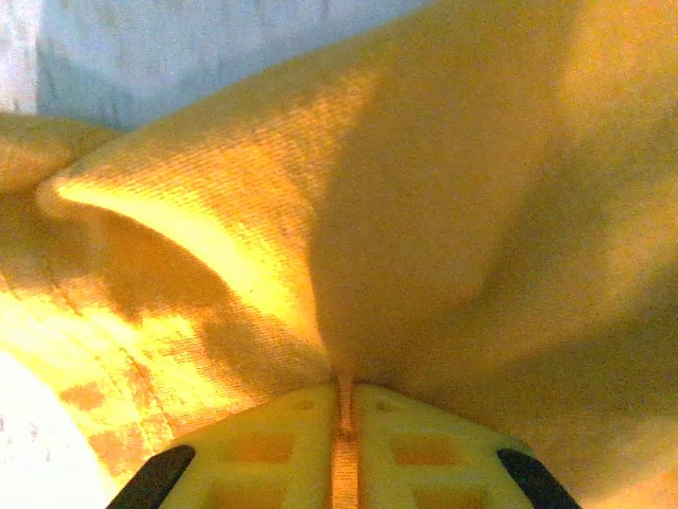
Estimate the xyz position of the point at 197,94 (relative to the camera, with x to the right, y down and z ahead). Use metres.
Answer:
(-0.026, -0.030, 0.076)

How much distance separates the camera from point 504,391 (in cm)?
9.3

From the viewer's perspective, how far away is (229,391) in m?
0.091

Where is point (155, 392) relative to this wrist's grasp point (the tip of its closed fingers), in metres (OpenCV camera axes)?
(-0.043, -0.003, 0.000)

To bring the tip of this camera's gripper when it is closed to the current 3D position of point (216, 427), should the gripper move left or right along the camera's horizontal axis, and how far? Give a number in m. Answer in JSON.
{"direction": "left", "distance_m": 0.022}

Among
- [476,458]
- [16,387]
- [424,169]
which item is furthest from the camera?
[16,387]

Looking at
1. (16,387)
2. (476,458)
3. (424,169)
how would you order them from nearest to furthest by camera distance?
1. (476,458)
2. (424,169)
3. (16,387)

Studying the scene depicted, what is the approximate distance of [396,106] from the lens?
0.254 feet

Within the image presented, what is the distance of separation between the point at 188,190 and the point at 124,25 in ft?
0.104

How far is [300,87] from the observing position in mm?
74

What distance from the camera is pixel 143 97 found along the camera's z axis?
0.077 meters

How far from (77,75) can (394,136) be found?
2.43 inches

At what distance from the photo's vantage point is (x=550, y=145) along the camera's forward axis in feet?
0.273

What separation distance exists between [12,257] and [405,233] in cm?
8.0

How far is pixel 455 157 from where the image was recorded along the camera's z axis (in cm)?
8.2

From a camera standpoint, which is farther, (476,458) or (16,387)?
(16,387)

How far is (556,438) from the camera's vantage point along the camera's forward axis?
93mm

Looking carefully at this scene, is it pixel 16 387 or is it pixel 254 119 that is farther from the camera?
pixel 16 387

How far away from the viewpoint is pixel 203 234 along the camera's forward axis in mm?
81

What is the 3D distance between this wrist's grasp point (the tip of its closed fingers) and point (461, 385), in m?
0.027

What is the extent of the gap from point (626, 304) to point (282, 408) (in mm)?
76

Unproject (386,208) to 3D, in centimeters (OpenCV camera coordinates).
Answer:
(0.9, -0.9, 8.3)

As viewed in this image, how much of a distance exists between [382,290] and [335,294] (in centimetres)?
1.0

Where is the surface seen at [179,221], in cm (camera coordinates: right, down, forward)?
(-3.1, -0.6, 7.9)

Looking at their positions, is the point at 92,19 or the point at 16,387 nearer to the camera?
the point at 92,19
